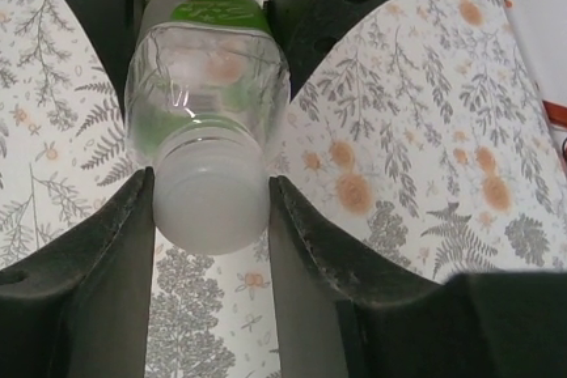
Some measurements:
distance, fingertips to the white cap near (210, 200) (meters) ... 0.013
